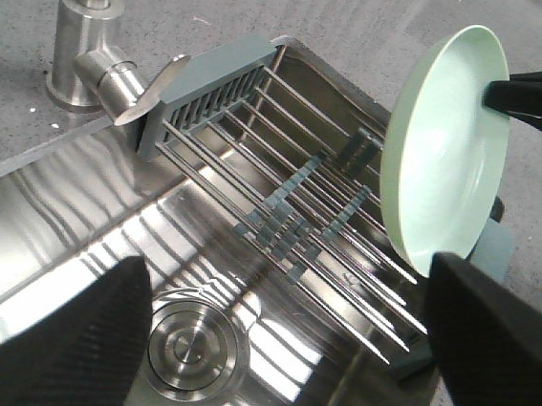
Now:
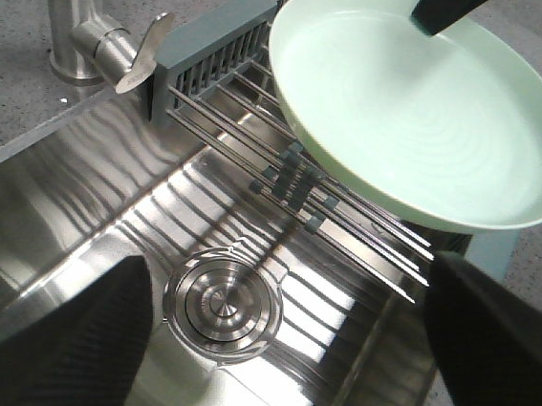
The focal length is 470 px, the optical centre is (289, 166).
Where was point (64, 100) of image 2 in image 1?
[56, 126]
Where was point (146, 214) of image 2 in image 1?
[114, 248]
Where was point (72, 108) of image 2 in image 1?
[64, 135]
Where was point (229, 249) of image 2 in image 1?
[198, 291]
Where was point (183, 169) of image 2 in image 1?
[157, 203]
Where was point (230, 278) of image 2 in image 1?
[198, 321]
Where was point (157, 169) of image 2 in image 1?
[131, 201]
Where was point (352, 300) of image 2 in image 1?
[319, 354]
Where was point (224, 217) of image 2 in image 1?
[195, 257]
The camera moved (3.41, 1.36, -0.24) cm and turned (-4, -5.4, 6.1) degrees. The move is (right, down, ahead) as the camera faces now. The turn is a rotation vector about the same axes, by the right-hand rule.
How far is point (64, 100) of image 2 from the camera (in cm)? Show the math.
Match in image 1: (56, 126)
Lens distortion: small
Corrected for the turn = (56, 126) rotated by (4, 5.4, -6.1) degrees = (103, 117)
Shift in x = 103 - 64 = 39 px
Pixels from centre = 103 - 289 = -186 px
Depth = (focal length * move right - pixels from centre * move ahead) / shift = (470 * 3.41 - (-186) * (-0.24)) / 39 = (1602.7 - 44.64) / 39 = 1558.06 / 39 = 40.0 cm
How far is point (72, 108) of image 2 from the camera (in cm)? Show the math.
Match in image 1: (64, 135)
Lens distortion: small
Corrected for the turn = (64, 135) rotated by (4, 5.4, -6.1) degrees = (112, 125)
Shift in x = 112 - 72 = 40 px
Pixels from centre = 112 - 289 = -177 px
Depth = (focal length * move right - pixels from centre * move ahead) / shift = (470 * 3.41 - (-177) * (-0.24)) / 40 = (1602.7 - 42.48) / 40 = 1560.22 / 40 = 39.0 cm
